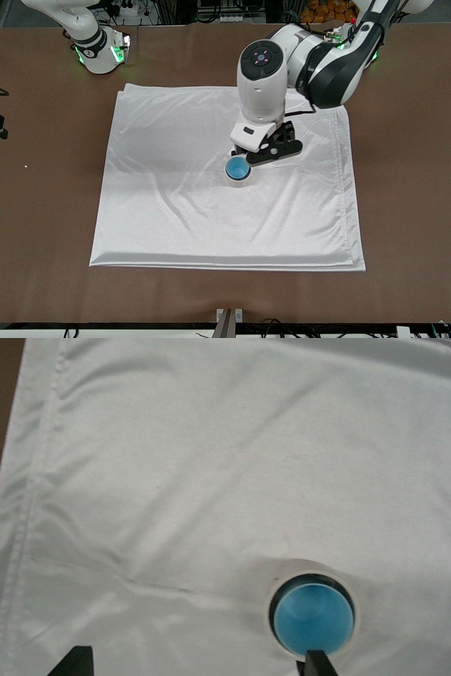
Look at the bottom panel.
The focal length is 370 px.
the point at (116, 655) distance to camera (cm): 46.9
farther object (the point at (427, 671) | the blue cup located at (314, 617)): point at (427, 671)
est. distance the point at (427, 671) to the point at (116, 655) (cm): 38.5
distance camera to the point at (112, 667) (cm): 47.0
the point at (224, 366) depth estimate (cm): 44.7
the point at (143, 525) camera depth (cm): 46.2
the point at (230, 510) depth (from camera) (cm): 45.0
